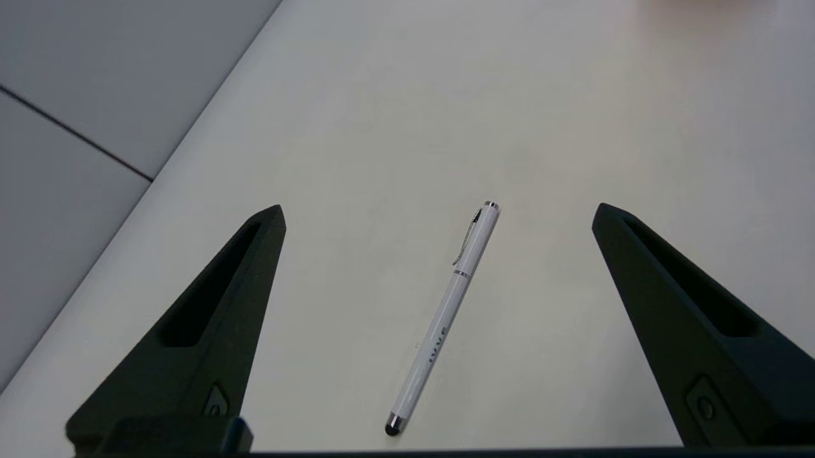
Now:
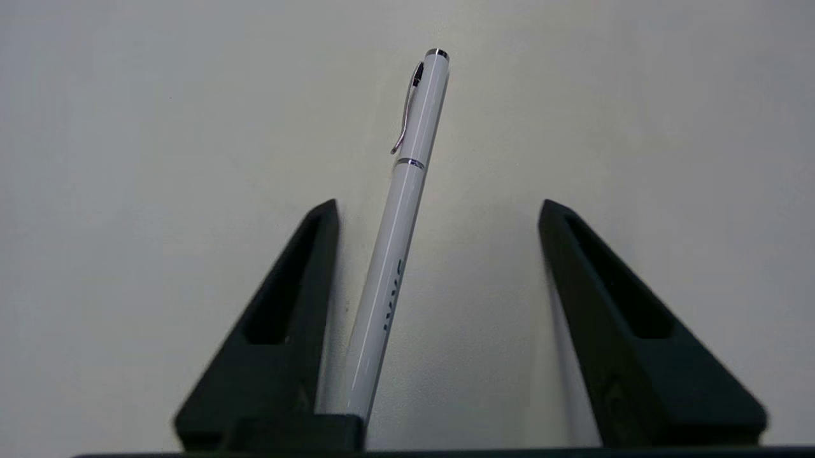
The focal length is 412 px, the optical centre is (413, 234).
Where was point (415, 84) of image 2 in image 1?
[475, 221]
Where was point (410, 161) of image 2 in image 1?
[460, 273]
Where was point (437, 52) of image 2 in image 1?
[490, 204]
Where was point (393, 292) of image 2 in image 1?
[440, 343]
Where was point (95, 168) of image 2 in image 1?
[314, 250]
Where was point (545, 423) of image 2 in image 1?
[503, 431]
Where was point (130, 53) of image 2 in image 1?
[335, 185]
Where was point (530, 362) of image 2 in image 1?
[504, 397]
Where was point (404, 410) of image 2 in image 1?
[434, 404]
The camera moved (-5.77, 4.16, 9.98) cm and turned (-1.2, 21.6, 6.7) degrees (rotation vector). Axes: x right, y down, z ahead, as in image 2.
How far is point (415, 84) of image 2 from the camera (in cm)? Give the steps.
Match in image 1: (475, 221)
Lens distortion: small
With the camera's turn undone = (475, 221) rotated by (1.2, -21.6, -6.7) degrees = (315, 214)
Parallax in y = 214 - 84 = 130 px
Pixels from centre = 214 - 234 = -20 px
Depth = (focal length * move down - pixels from centre * move ahead) / parallax = (412 * 4.16 - (-20) * 9.98) / 130 = (1713.92 - (-199.6)) / 130 = 1913.52 / 130 = 14.7 cm
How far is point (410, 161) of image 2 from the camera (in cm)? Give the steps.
Match in image 1: (460, 273)
Lens distortion: small
With the camera's turn undone = (460, 273) rotated by (1.2, -21.6, -6.7) degrees = (306, 269)
Parallax in y = 269 - 161 = 108 px
Pixels from centre = 269 - 234 = 35 px
Depth = (focal length * move down - pixels from centre * move ahead) / parallax = (412 * 4.16 - 35 * 9.98) / 108 = (1713.92 - 349.3) / 108 = 1364.62 / 108 = 12.6 cm
